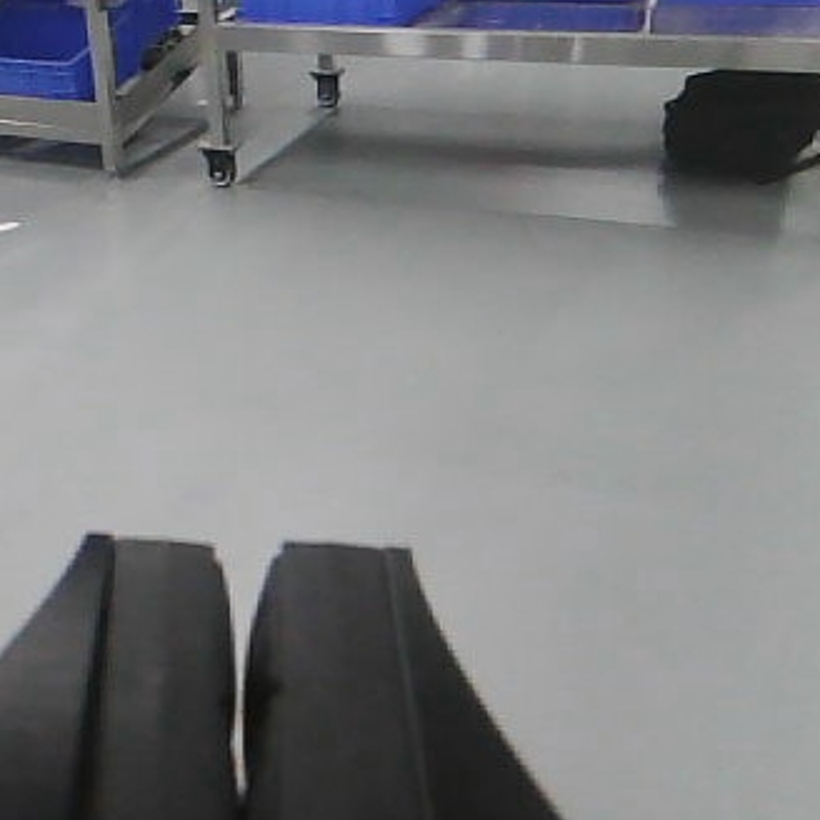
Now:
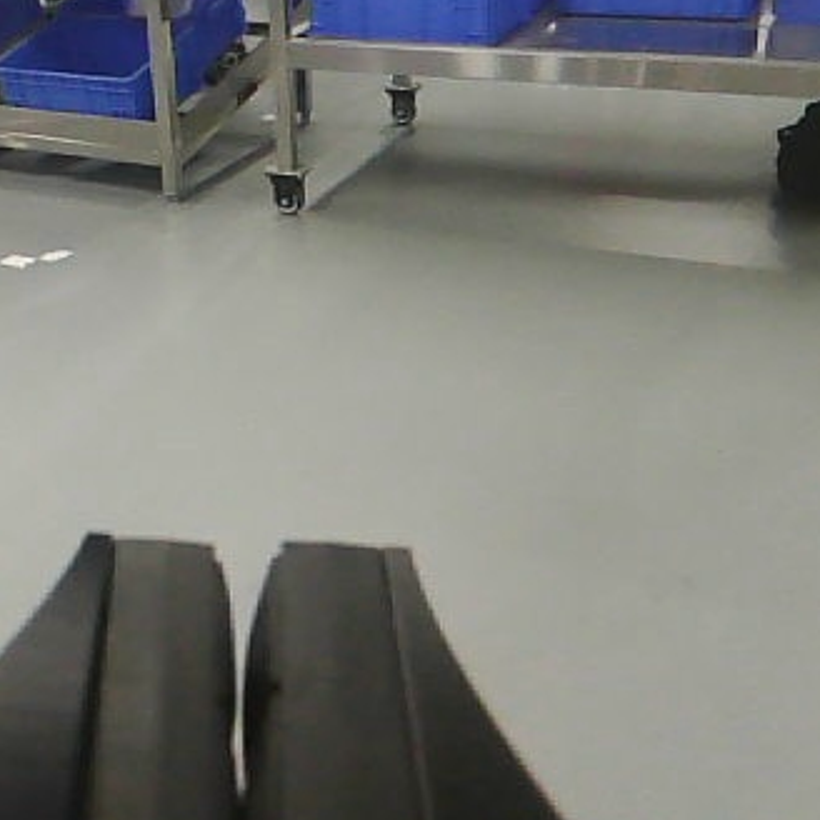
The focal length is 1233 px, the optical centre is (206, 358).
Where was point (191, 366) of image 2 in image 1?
[133, 319]
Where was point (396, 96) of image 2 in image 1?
[320, 79]
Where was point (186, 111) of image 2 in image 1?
[124, 93]
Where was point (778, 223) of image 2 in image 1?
[666, 186]
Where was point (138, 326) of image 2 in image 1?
[84, 286]
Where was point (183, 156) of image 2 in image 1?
[122, 135]
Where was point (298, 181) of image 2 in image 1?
[230, 155]
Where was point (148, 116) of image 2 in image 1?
[88, 97]
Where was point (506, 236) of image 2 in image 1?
[421, 202]
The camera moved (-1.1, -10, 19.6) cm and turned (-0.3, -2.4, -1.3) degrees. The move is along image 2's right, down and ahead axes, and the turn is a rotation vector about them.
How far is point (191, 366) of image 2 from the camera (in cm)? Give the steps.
In image 1: (133, 319)
Lens distortion: small
With the camera's turn undone = (133, 319) rotated by (0.3, 2.4, 1.3) degrees = (186, 312)
Parallax in y = 312 - 366 = -54 px
Pixels from centre = 312 - 358 = -46 px
Depth = (focal length * move down - pixels from centre * move ahead) / parallax = (1233 * (-10) - (-46) * 19.6) / (-54) = (-12330 - (-901.6)) / (-54) = -11428.4 / (-54) = 211.6 cm
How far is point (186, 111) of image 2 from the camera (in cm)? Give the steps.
In image 1: (124, 93)
Lens distortion: small
With the camera's turn undone = (124, 93) rotated by (0.3, 2.4, 1.3) degrees = (182, 86)
Parallax in y = 86 - 111 = -25 px
Pixels from centre = 86 - 358 = -272 px
Depth = (focal length * move down - pixels from centre * move ahead) / parallax = (1233 * (-10) - (-272) * 19.6) / (-25) = (-12330 - (-5331.2)) / (-25) = -6998.8 / (-25) = 280.0 cm
